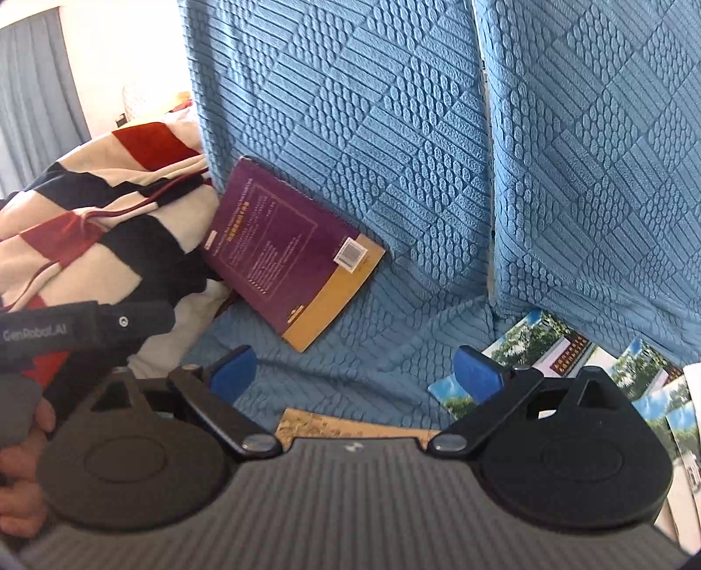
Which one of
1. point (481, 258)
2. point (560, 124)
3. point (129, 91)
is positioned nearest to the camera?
point (560, 124)

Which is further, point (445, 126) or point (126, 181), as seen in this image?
point (126, 181)

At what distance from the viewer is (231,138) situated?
0.354 meters

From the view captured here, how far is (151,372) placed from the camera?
1.059 feet

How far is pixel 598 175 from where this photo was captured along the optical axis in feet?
0.865

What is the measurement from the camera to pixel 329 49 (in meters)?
0.269

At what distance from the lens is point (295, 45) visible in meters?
0.272

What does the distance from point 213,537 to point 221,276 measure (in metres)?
0.394

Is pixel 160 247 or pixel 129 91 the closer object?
pixel 160 247

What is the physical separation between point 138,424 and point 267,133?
0.351 meters

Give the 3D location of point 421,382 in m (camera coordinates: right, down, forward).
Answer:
(0.060, 0.097, 0.296)

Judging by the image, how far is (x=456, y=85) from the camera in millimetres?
252

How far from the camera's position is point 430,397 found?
0.272 m

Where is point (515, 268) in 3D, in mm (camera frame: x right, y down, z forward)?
(172, -12, 327)

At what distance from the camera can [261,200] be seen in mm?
367

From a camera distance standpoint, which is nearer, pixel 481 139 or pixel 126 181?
pixel 481 139

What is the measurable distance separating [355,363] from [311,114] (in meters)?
0.267

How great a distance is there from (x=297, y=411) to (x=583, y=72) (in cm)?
42.9

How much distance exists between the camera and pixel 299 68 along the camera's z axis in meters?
0.288

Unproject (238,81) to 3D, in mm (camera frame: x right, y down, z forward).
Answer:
(-138, -229, 308)

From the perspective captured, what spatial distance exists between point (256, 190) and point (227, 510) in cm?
37.0

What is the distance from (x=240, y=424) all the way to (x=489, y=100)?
0.312 m

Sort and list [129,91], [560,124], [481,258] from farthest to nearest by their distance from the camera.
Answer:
[129,91]
[481,258]
[560,124]
